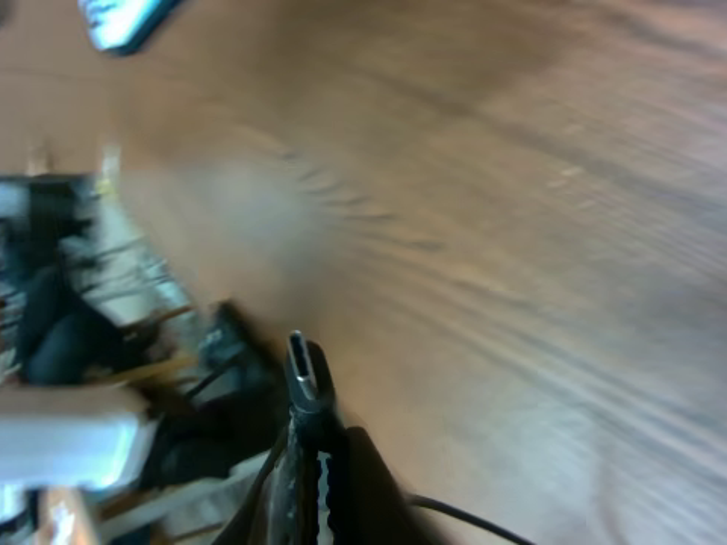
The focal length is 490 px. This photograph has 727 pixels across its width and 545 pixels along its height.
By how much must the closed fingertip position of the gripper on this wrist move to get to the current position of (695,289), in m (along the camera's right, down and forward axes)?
(0.163, -0.026, 0.145)

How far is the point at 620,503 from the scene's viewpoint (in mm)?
277

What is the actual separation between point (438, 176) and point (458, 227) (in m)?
0.038

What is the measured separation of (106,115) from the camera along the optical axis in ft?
2.481

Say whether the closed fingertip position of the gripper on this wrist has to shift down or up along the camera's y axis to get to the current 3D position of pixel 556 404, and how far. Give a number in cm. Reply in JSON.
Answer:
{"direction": "down", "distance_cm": 4.4}

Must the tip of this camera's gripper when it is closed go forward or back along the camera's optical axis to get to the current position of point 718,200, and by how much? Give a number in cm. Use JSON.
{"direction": "forward", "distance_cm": 13.3}

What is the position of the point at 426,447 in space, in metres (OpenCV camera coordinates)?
(0.047, 0.133, 0.376)

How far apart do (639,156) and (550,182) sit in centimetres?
4.7

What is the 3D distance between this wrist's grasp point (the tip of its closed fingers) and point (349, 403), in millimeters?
350

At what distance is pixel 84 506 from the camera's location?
1400 mm

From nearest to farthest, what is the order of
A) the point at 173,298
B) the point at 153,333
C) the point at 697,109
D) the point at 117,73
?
the point at 697,109 → the point at 117,73 → the point at 153,333 → the point at 173,298

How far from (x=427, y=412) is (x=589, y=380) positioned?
127mm

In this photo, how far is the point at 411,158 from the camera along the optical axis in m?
0.352

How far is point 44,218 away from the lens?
3.352 metres

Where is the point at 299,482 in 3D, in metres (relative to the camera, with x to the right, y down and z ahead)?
(-0.009, 0.030, 0.070)

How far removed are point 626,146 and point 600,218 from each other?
3.8 centimetres

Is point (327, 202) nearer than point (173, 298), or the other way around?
point (327, 202)

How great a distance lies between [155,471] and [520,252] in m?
0.312

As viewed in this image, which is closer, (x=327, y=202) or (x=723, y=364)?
(x=723, y=364)

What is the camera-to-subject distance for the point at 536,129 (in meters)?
0.284

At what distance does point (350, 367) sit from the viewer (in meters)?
0.428

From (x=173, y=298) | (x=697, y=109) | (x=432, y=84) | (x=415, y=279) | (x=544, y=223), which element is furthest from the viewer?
(x=173, y=298)

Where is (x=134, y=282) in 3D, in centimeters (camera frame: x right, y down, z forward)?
(-149.0, 6.4, 310.9)

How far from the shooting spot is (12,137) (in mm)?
686

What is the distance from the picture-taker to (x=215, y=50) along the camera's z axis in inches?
20.64

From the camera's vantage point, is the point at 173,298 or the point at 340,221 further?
the point at 173,298

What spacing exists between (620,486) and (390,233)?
215 mm
